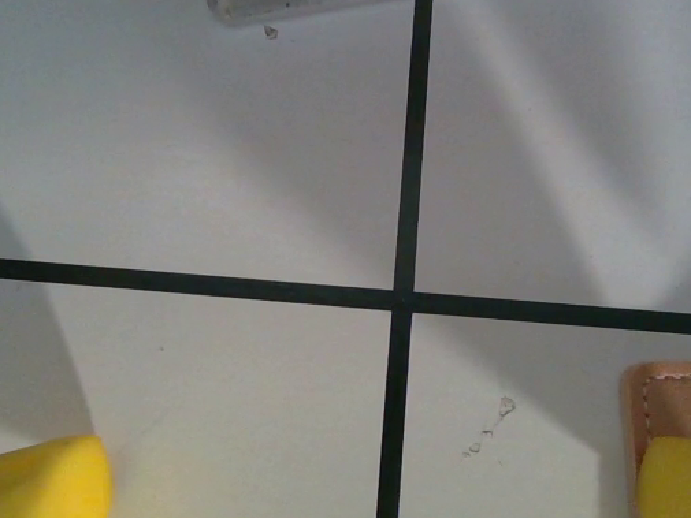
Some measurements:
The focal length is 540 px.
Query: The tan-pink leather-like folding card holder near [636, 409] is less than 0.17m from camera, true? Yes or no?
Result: Yes.
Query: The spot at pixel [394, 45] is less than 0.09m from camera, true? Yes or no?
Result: No.
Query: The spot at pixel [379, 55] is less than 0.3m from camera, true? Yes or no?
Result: Yes.
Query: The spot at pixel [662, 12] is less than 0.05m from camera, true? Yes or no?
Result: No.
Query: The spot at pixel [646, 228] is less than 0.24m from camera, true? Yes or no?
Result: Yes.
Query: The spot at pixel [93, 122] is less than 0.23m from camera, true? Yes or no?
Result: Yes.
